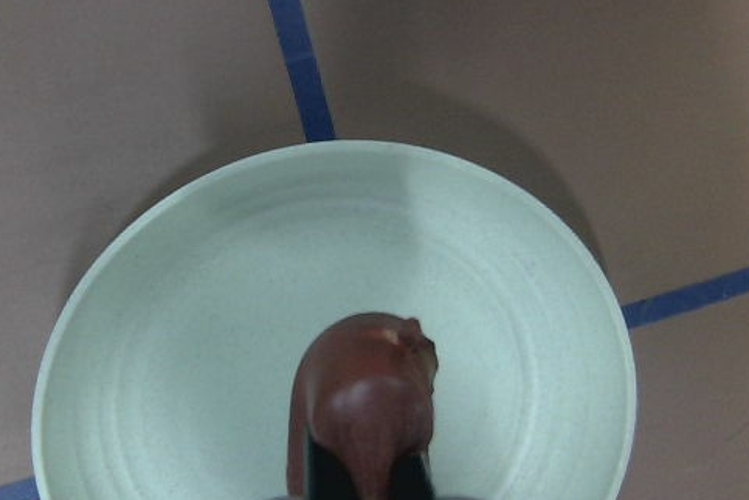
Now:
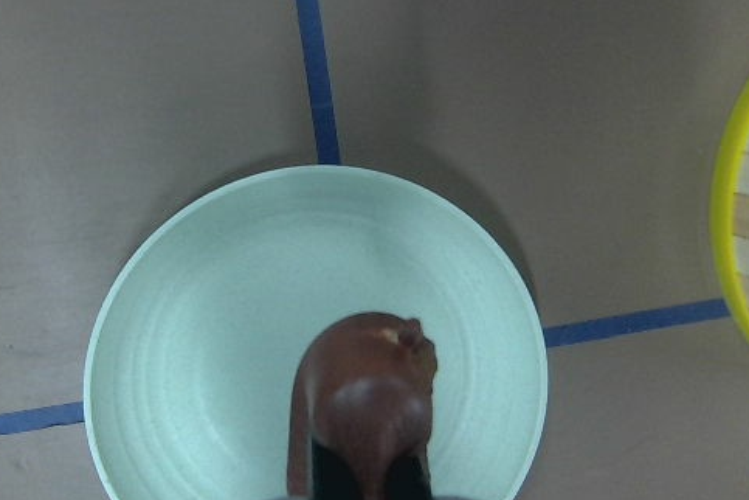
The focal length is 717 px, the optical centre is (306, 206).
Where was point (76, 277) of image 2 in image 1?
[8, 323]
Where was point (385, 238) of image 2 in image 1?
[405, 223]
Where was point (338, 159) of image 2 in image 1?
[331, 127]
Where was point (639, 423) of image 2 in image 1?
[742, 404]
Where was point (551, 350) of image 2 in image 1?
[633, 332]
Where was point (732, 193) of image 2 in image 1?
out of view
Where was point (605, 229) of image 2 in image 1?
[689, 172]
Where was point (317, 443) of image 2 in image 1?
on the gripper
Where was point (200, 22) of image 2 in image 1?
out of view
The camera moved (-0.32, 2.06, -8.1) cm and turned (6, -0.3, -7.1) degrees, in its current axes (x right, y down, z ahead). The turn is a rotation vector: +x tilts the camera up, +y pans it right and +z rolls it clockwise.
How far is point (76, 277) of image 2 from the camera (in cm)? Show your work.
Match in image 1: (8, 323)
Lens distortion: small
Without the rotation = (8, 323) rotated by (-6, 0.3, 7.1) degrees = (-11, 363)
Parallax in x = -11 − 76 = -87 px
Pixels from centre = -11 − 306 = -317 px
Depth = (focal length × move right − pixels from centre × move ahead) / parallax = (717 × (-0.32) − (-317) × (-8.1)) / (-87) = (-229.44 − 2567.7) / (-87) = -2797.14 / (-87) = 32.2 cm
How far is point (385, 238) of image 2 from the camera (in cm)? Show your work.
Match in image 1: (405, 223)
Lens distortion: small
Without the rotation = (405, 223) rotated by (-6, 0.3, 7.1) degrees = (402, 311)
Parallax in y = 311 − 238 = 73 px
Pixels from centre = 311 − 206 = 105 px
Depth = (focal length × move down − pixels from centre × move ahead) / parallax = (717 × 2.06 − 105 × (-8.1)) / 73 = (1477.02 − (-850.5)) / 73 = 2327.52 / 73 = 31.9 cm
